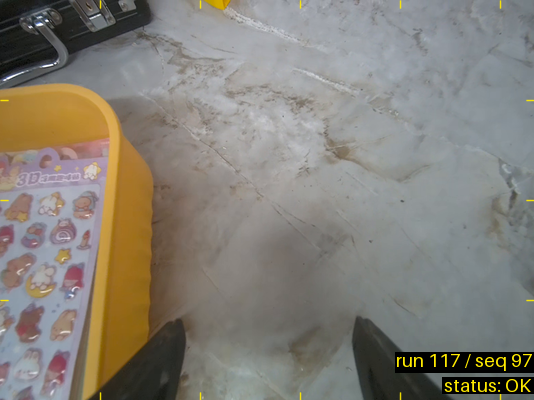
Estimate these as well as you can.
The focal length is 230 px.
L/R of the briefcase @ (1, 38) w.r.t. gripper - left
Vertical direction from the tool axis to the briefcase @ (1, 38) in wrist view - up
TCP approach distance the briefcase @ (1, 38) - 19.3 cm
